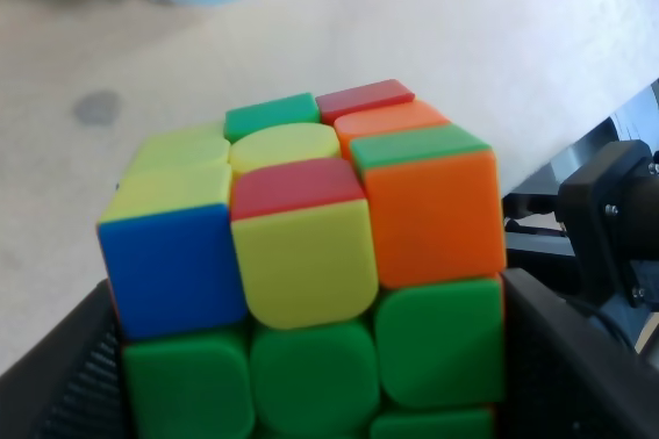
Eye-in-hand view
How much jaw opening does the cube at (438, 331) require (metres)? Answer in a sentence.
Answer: The breadth of the cube at (438, 331) is about 0.018 m.
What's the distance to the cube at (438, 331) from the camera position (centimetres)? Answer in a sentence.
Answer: The cube at (438, 331) is at a depth of 10.0 cm.
